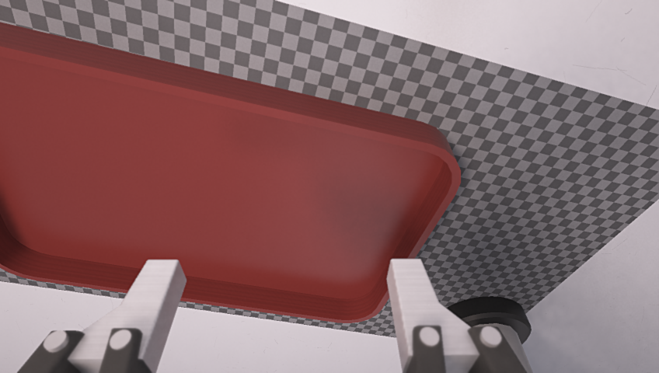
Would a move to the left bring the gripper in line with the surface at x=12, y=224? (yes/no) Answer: Yes.
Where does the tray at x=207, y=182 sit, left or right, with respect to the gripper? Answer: Left.
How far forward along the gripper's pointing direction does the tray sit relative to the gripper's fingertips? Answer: Approx. 5.0 in.
